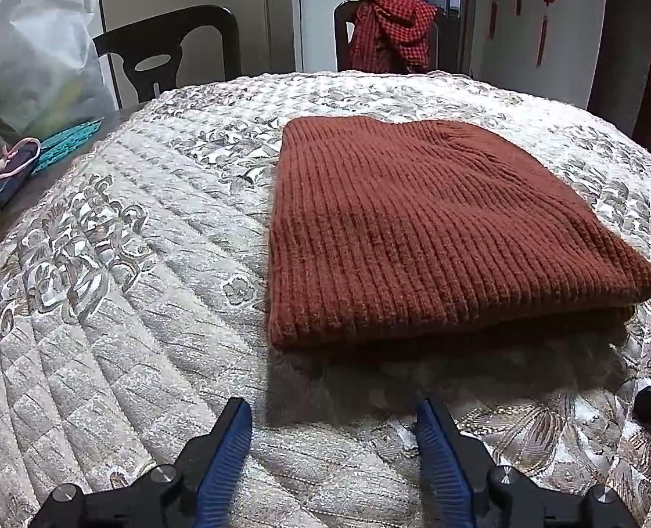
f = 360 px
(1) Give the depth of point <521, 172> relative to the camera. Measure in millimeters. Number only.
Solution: 183
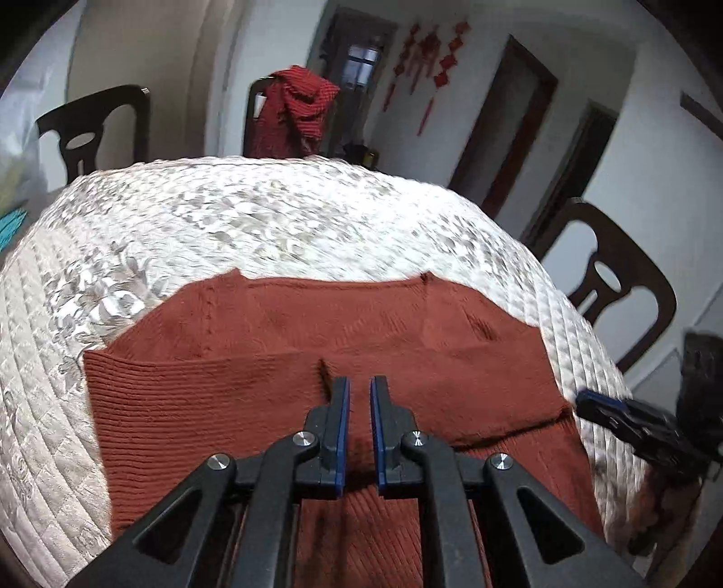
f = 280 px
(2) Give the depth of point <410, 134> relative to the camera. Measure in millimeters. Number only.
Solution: 2397
